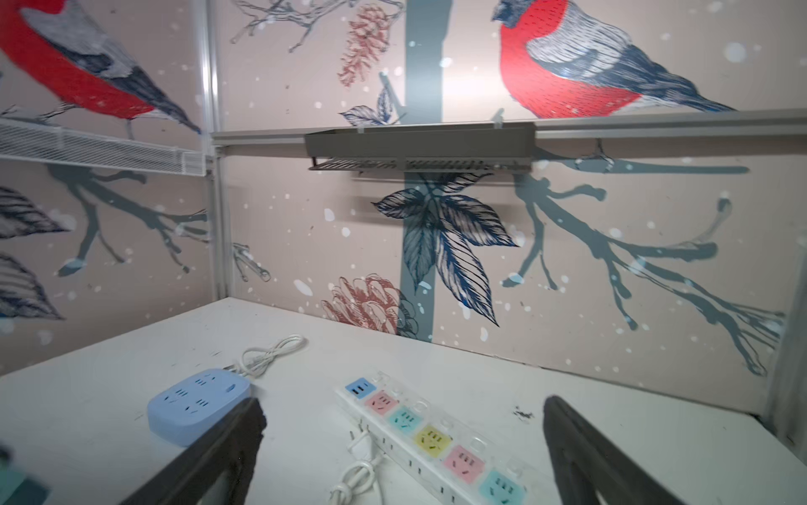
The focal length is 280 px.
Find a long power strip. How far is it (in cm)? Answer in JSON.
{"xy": [466, 470], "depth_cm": 29.3}
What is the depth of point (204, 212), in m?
0.796
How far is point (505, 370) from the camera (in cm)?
52.4
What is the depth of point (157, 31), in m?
0.657
